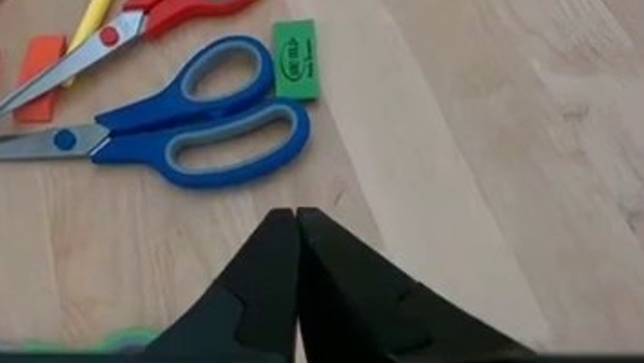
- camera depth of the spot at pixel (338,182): 26 cm
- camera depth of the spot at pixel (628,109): 27 cm
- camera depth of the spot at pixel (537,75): 28 cm
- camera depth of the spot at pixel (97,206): 26 cm
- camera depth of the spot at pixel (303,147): 27 cm
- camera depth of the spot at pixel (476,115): 27 cm
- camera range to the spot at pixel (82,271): 25 cm
